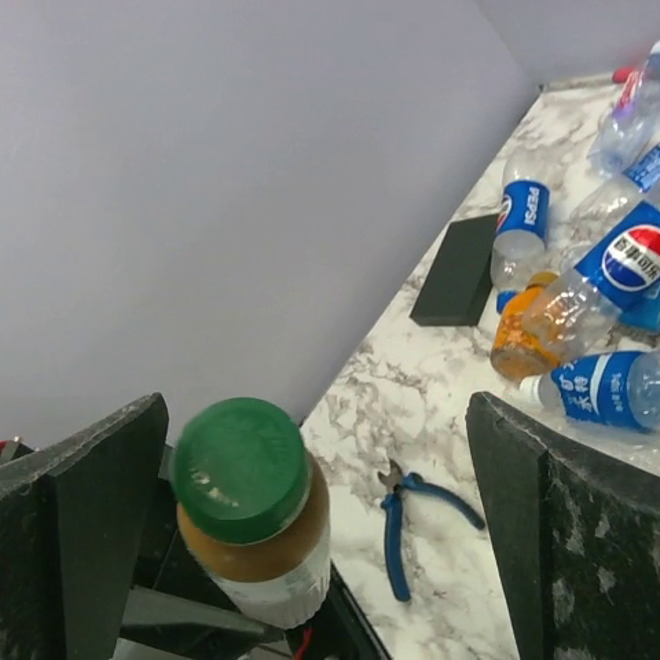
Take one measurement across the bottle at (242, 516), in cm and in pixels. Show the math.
True span ~ 4.7 cm
Endpoints: (178, 527), (328, 502)
Span in the image = sqrt((328 - 178)**2 + (527 - 502)**2) = 152 px
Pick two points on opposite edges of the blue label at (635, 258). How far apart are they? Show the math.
True span ~ 5.5 cm
Endpoints: (609, 231), (657, 281)
Span in the image = sqrt((657 - 609)**2 + (281 - 231)**2) = 69 px
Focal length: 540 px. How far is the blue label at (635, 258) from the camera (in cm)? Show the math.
Distance = focal length * true span / span in the image = 540 * 5.5 / 69 = 43.0 cm
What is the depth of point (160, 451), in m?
0.144
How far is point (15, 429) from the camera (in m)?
0.703
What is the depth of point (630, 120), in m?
0.622
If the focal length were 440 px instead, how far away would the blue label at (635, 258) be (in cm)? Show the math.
Distance = focal length * true span / span in the image = 440 * 5.5 / 69 = 35.1 cm
